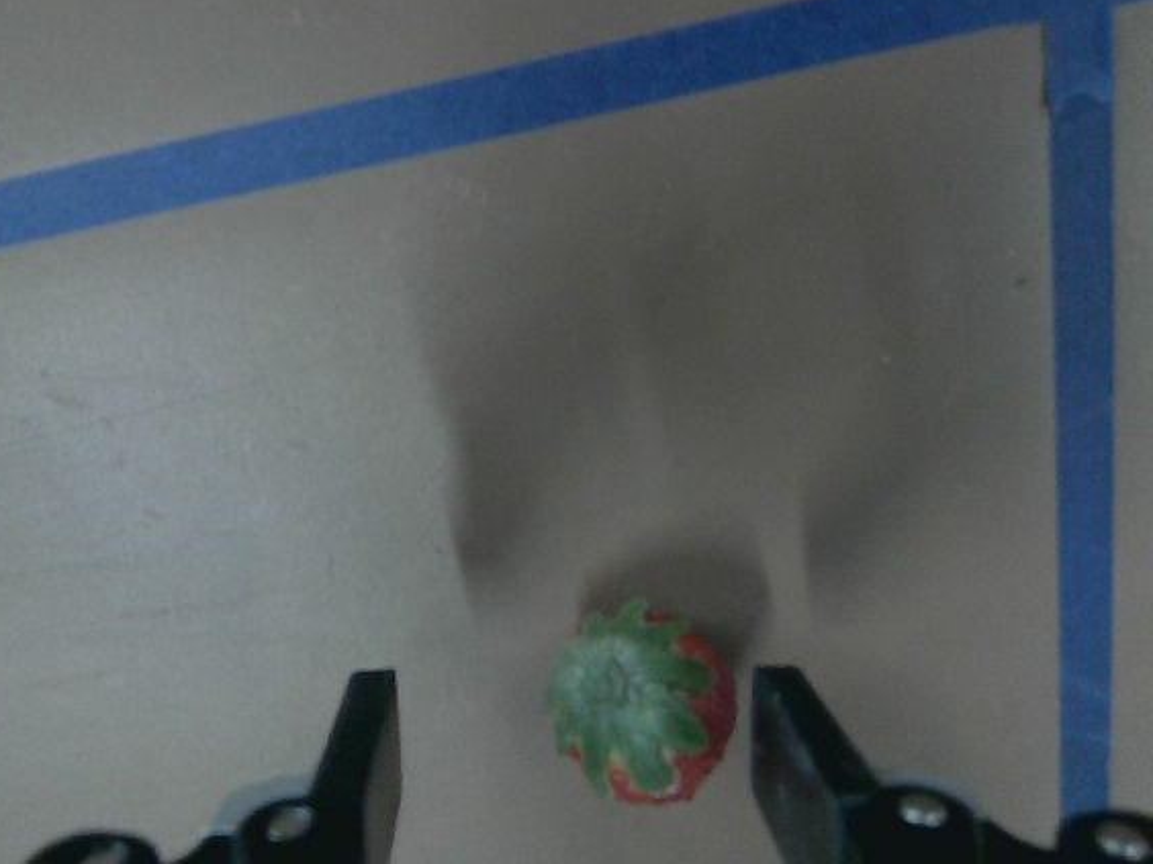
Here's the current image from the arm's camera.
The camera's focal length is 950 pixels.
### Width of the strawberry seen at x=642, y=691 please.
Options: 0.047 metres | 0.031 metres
0.031 metres

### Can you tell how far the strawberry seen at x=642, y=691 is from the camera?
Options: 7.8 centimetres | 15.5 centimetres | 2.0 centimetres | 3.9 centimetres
15.5 centimetres

